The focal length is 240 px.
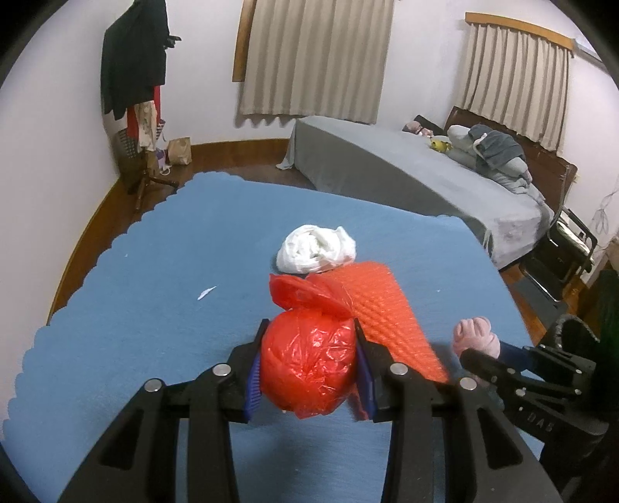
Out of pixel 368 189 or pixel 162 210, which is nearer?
pixel 162 210

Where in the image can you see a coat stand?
(135, 89)

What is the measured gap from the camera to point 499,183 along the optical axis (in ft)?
4.084

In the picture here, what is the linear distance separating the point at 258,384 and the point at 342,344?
0.126 ft

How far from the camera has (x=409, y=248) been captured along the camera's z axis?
0.319 m

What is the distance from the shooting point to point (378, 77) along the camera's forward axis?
198.6 centimetres

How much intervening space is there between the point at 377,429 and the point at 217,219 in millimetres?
318

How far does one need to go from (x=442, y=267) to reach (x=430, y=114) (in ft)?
10.995

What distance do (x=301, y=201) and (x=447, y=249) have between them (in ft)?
0.833

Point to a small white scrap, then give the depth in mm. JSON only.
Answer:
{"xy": [205, 293], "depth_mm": 216}

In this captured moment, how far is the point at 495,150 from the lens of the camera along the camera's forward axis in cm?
113.5

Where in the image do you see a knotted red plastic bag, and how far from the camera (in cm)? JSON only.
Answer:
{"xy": [308, 368], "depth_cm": 8.7}

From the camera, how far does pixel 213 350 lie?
17.3 centimetres

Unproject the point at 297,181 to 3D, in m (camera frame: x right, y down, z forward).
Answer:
(-0.093, -0.630, 1.746)

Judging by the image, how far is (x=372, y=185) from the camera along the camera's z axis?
3.661 feet

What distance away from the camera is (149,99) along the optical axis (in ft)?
2.777

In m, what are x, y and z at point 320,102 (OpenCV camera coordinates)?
(0.118, -1.661, 2.038)

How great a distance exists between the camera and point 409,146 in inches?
53.82

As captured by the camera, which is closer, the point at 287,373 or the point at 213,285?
the point at 287,373

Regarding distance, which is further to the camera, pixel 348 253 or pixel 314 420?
pixel 348 253

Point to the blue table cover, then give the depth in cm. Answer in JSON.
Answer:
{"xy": [135, 310], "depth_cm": 18.6}

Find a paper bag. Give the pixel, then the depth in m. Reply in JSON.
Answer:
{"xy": [180, 151], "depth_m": 1.759}
